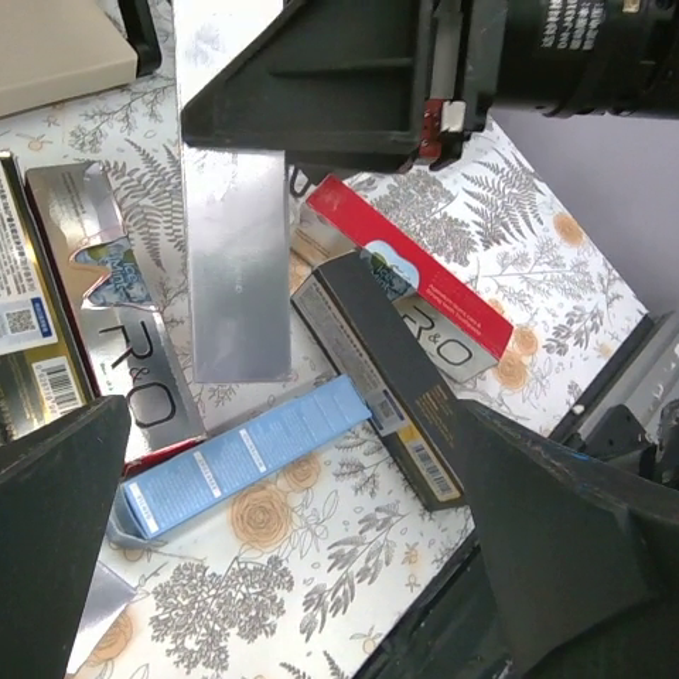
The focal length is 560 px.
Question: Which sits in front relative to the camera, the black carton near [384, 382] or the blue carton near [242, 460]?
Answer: The blue carton.

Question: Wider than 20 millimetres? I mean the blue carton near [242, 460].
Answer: Yes.

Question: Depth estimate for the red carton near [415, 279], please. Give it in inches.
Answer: 16.0 inches.

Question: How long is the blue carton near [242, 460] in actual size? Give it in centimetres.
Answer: 16.1 centimetres.

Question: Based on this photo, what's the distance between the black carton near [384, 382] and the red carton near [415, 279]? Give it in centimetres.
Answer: 8.7 centimetres.

